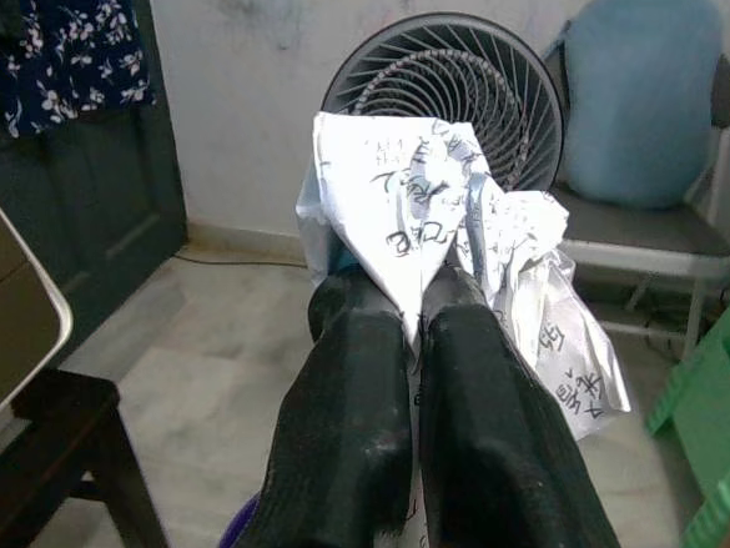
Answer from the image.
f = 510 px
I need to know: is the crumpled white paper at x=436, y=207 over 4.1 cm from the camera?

Yes.

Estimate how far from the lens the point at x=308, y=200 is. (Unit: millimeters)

About 97 mm.

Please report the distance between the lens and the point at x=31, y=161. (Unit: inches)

About 38.4 in.

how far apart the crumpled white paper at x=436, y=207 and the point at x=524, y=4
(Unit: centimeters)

About 119.3 cm.

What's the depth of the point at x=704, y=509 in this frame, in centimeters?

About 81.3 cm.

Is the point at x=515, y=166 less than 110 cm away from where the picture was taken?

Yes.

